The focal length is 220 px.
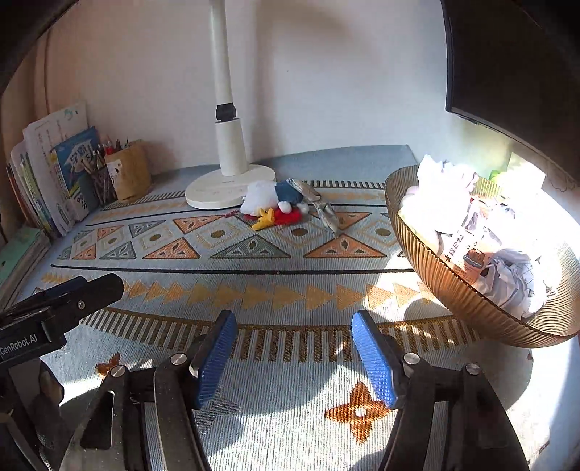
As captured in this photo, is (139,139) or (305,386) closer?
(305,386)

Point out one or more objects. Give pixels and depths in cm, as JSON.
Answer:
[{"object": "grey crinkled strip", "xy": [322, 210], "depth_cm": 23.3}, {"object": "crumpled paper", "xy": [440, 191], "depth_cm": 14.5}, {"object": "snack packet", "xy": [467, 253], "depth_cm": 13.3}]

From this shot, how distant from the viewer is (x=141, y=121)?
1.139 feet

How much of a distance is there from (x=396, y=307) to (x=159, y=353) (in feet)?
0.651

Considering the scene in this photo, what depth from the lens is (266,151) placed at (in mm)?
406

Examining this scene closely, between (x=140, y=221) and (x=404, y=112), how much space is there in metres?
0.516

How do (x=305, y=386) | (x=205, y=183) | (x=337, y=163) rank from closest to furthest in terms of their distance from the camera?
(x=305, y=386) → (x=205, y=183) → (x=337, y=163)

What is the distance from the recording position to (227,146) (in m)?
0.328

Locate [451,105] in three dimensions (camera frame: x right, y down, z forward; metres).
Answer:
(0.252, -0.240, 0.224)

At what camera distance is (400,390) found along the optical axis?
59 millimetres

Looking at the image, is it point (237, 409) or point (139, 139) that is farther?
point (139, 139)

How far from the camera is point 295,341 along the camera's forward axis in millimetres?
155

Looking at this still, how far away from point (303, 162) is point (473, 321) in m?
0.380

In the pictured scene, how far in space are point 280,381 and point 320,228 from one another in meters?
0.177

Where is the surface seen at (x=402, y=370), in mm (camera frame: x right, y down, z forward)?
(41, 42, 68)

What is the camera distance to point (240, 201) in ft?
0.979

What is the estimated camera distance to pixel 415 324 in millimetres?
155

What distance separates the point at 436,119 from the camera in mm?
317
